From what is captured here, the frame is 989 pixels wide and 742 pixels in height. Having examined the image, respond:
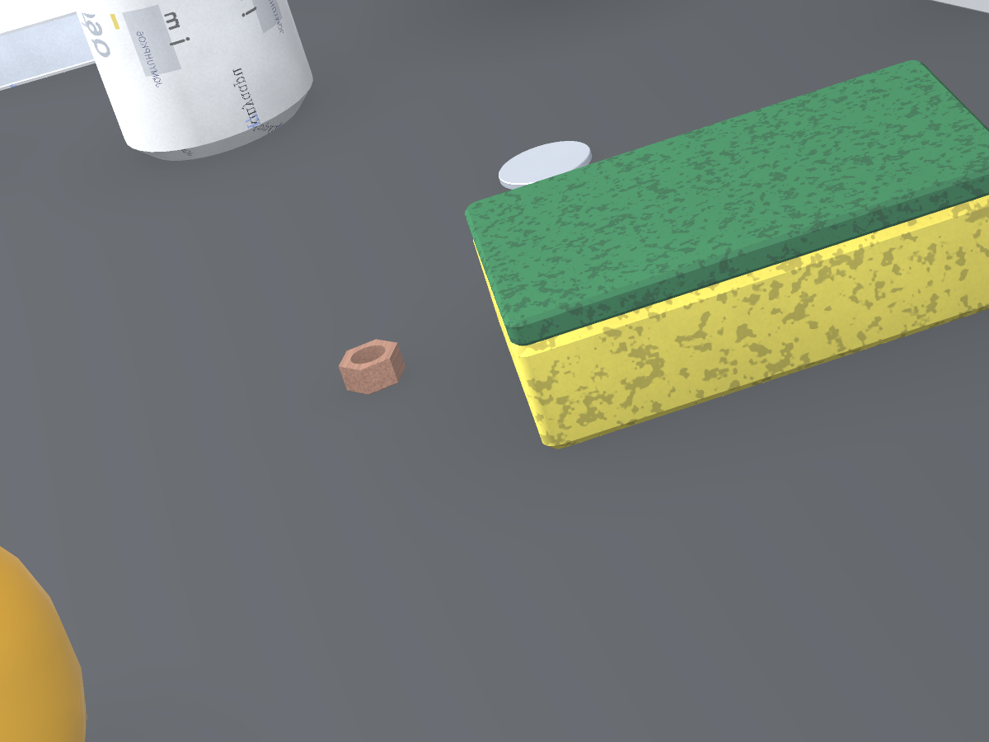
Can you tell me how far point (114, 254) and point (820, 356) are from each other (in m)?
0.253

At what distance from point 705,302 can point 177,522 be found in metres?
0.126

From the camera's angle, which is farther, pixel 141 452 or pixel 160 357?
pixel 160 357

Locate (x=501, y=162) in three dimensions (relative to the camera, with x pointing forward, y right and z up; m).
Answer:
(0.681, 0.002, 0.057)

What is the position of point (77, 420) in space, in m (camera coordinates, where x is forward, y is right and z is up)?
(0.610, -0.102, -0.012)

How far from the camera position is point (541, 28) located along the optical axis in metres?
0.771

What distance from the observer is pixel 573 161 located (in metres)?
0.661

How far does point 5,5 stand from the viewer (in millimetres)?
900

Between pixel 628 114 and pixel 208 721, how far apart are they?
0.887 ft

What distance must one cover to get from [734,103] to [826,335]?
0.162m

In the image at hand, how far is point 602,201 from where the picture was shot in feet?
1.817

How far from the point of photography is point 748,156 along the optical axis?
553 mm

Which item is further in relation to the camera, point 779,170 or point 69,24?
point 69,24

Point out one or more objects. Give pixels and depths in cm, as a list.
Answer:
- sponge (739, 251): 51.2 cm
- nut (372, 367): 57.3 cm

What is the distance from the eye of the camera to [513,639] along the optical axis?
0.466 meters

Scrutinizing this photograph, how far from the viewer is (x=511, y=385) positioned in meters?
0.559

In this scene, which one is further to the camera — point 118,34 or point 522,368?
point 118,34

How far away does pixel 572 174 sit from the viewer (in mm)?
573
